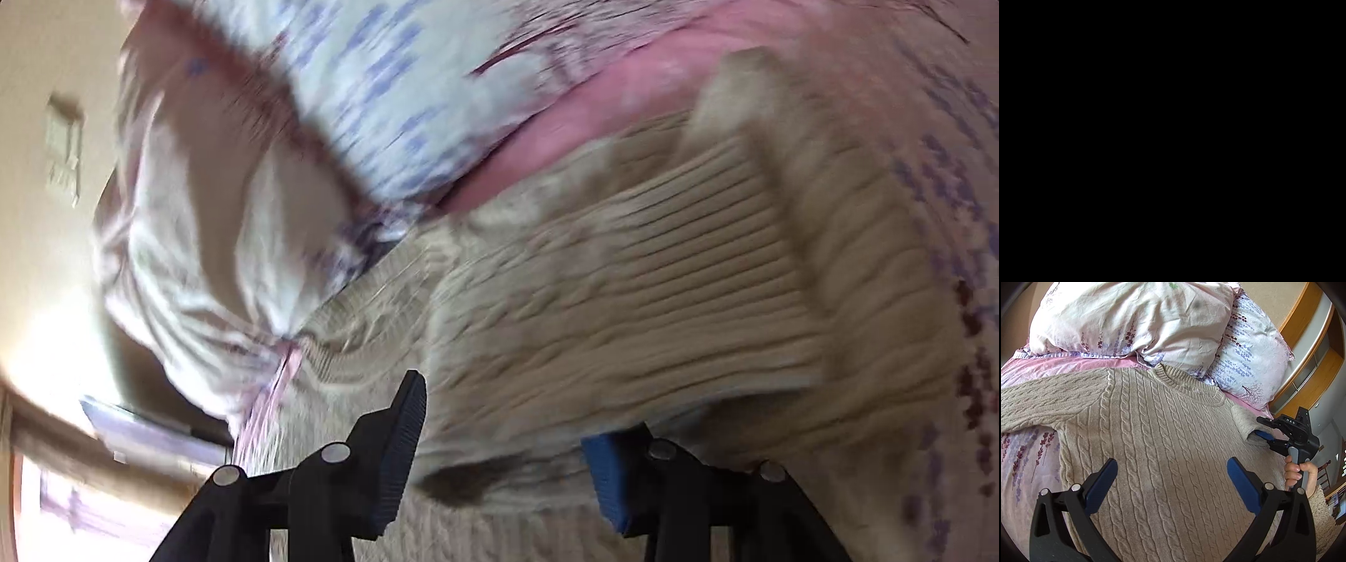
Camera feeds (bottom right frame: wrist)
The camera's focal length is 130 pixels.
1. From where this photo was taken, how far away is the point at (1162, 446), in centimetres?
The point at (1162, 446) sits about 17.6 cm away.
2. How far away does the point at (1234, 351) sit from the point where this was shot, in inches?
13.0 in.
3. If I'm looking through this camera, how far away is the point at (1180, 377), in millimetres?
316 mm or so.
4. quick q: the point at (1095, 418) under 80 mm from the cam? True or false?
false
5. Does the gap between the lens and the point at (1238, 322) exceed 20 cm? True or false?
true
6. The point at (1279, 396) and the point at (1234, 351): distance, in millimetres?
Estimated: 658 mm.
